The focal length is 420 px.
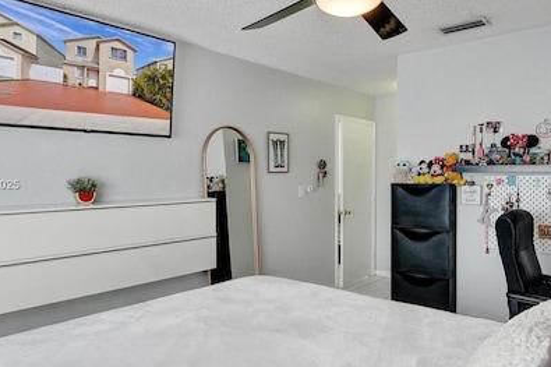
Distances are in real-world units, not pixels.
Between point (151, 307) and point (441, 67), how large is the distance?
3027mm

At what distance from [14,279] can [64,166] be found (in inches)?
31.5

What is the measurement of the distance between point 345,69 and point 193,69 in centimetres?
158

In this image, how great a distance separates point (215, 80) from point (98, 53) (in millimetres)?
1098

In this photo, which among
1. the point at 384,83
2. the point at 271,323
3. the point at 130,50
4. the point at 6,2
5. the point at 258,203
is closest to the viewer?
the point at 271,323

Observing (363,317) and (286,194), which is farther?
(286,194)

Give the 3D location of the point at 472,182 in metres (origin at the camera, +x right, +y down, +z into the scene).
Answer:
(1.62, -0.01, 3.42)

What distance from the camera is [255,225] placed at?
4.02 meters

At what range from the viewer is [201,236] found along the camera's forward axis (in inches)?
132

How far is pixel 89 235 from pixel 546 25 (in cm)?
351

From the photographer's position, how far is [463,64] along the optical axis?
3.49m

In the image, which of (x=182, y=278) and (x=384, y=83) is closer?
(x=182, y=278)

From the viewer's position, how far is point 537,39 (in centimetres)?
311

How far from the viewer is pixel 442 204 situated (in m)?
3.45

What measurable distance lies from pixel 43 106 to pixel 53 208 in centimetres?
65

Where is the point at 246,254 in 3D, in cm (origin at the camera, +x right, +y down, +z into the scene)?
(-27, 66, 392)

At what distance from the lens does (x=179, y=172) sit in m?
3.48

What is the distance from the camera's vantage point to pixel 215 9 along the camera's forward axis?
279cm

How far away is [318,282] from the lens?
15.5ft

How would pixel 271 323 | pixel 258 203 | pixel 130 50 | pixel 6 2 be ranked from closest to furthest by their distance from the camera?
pixel 271 323, pixel 6 2, pixel 130 50, pixel 258 203

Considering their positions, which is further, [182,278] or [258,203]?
[258,203]

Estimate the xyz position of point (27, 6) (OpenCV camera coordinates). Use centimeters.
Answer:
(-146, -104, 253)

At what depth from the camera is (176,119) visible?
11.4ft
